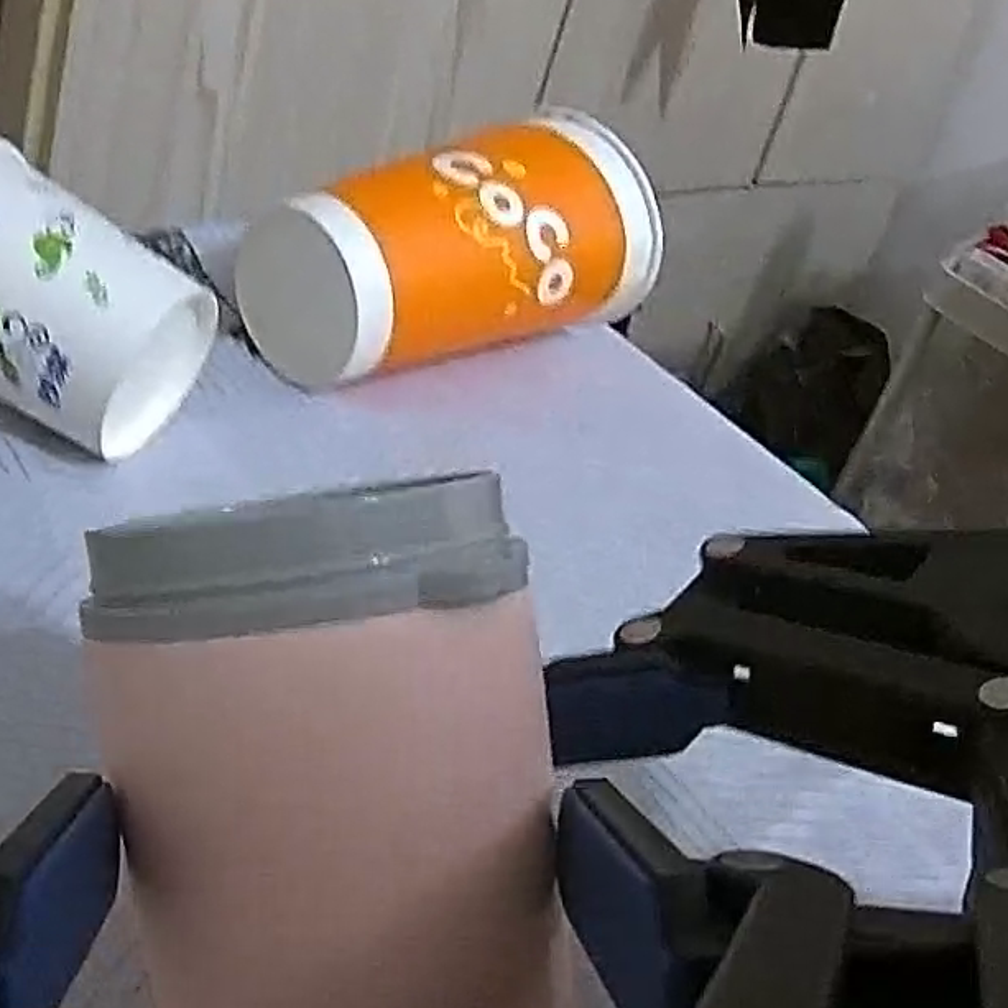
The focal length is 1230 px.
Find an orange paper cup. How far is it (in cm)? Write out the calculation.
Pixel: (518, 231)
Endpoints: (424, 154), (471, 351)
Span in the image = sqrt((471 - 424)**2 + (351 - 154)**2) = 203 px
Actual span ~ 6.7 cm
Depth = focal length * actual span / span in the image = 1230 * 6.7 / 203 = 40.6 cm
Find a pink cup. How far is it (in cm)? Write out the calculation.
Pixel: (316, 676)
Endpoints: (125, 835), (549, 763)
Span in the image = sqrt((549 - 125)**2 + (835 - 763)**2) = 430 px
Actual span ~ 5.0 cm
Depth = focal length * actual span / span in the image = 1230 * 5.0 / 430 = 14.3 cm
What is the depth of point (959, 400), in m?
1.094
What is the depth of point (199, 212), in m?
0.759
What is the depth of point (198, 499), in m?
0.335
